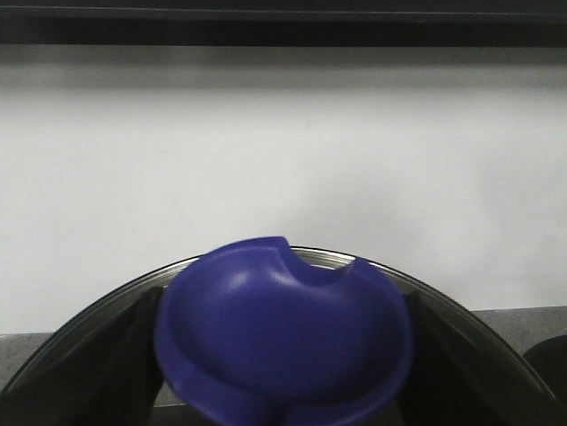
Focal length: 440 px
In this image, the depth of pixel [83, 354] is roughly 7.9 centimeters.
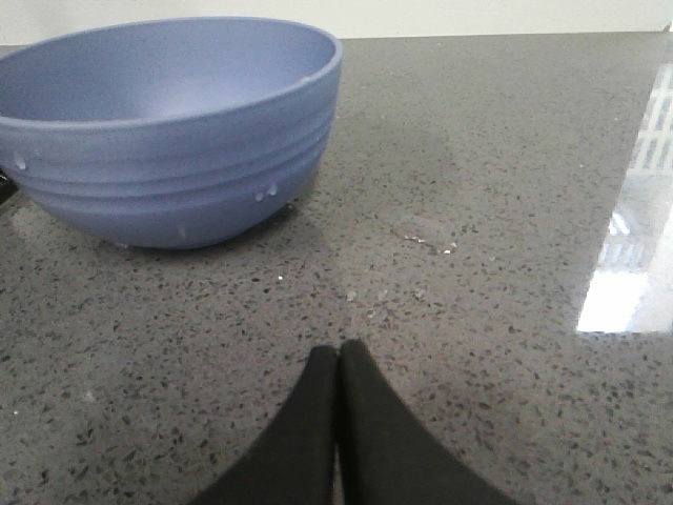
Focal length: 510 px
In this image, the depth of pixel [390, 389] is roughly 9.2 centimeters.
